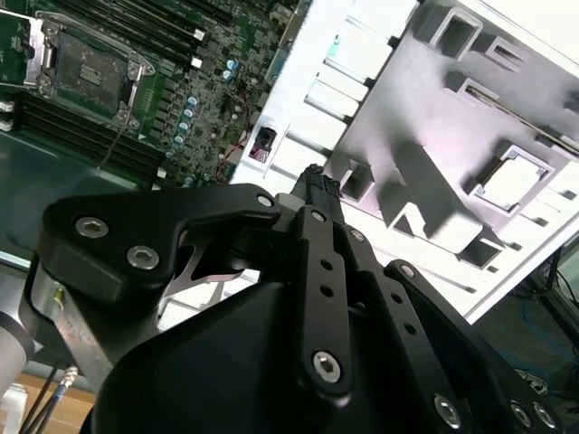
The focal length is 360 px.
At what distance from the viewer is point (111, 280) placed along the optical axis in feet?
0.221

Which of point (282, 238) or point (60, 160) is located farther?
point (60, 160)

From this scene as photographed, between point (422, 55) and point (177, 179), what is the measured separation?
262 mm

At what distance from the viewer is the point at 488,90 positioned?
30.6cm

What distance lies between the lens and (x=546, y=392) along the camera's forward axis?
190.8 centimetres

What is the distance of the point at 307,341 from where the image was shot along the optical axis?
0.066 metres

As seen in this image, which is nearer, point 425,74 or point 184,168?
point 425,74

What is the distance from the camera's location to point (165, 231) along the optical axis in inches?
3.25

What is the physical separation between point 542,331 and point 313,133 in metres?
1.839

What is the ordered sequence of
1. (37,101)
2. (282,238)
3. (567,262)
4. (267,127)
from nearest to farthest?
(282,238), (267,127), (37,101), (567,262)

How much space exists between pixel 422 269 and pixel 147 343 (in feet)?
1.438

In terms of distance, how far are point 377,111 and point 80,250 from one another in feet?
1.060

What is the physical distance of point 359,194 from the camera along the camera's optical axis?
351 millimetres

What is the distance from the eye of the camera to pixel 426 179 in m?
0.306

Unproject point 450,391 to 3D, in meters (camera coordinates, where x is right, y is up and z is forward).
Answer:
(0.032, -0.035, 0.070)

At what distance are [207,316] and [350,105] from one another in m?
0.313

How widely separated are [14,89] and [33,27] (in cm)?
7.0

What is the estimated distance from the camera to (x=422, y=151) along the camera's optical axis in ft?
1.115

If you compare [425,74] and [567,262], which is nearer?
[425,74]

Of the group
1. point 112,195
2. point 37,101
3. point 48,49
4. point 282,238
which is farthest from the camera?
point 37,101

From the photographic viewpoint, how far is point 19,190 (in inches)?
11.80

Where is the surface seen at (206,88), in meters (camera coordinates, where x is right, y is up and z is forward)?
(-0.073, 0.115, 0.324)

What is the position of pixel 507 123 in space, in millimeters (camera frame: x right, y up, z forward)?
(213, 89, 344)
